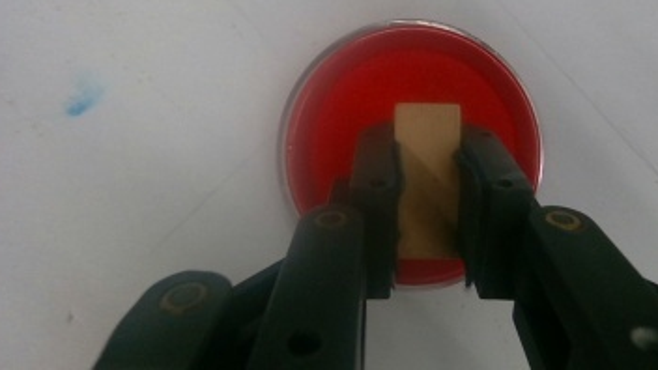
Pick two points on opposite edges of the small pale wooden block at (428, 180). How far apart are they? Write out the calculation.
Real size ≈ 3.5 cm
Opposite edges: (428, 105), (428, 256)
Size in the image = 256 - 105 = 151 px
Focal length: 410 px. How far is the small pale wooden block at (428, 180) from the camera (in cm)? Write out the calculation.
Distance from the camera = focal length * real size / size in the image = 410 * 3.5 / 151 = 9.5 cm
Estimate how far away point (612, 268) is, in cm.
6.0
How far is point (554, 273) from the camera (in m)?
0.06
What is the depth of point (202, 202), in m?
0.12
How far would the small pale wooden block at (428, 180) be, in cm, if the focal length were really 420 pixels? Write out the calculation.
Distance from the camera = focal length * real size / size in the image = 420 * 3.5 / 151 = 9.7 cm
